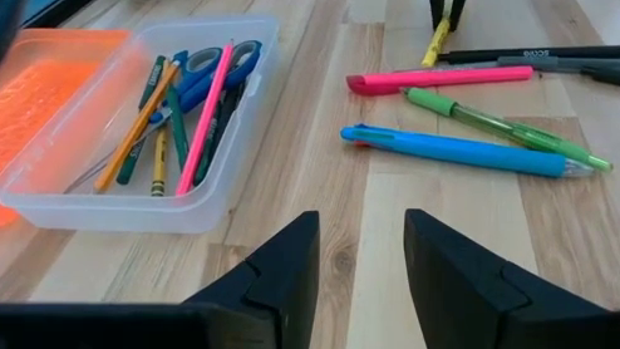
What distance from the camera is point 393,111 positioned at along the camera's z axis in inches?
11.49

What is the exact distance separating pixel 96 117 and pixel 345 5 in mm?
270

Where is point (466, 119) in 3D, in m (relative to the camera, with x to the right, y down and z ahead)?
(0.106, -0.037, 0.270)

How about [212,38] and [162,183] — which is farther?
[212,38]

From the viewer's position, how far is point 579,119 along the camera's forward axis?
258 mm

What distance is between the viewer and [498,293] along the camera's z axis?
0.204 feet

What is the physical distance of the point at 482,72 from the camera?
11.65 inches

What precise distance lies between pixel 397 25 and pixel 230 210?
9.79 inches

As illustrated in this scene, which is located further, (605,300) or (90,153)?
(90,153)

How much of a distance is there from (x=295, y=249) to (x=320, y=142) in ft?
0.664

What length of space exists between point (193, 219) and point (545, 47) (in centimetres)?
30.3

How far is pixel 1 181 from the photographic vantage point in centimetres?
24.1

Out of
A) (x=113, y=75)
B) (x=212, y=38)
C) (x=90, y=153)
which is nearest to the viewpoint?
(x=90, y=153)

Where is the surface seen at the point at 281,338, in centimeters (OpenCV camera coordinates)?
(-0.4, 2.5, 6.3)

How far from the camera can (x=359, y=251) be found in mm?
215

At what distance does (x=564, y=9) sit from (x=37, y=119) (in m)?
0.474

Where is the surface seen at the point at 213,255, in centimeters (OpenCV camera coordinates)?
(-5.2, 4.4, 22.7)

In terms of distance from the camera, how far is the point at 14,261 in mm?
244

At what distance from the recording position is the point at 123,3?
52.6cm

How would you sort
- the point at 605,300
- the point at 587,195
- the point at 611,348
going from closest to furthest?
the point at 611,348, the point at 605,300, the point at 587,195

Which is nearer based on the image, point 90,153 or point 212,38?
point 90,153

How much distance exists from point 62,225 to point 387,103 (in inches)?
8.90

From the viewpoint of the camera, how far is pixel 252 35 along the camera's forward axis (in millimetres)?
358
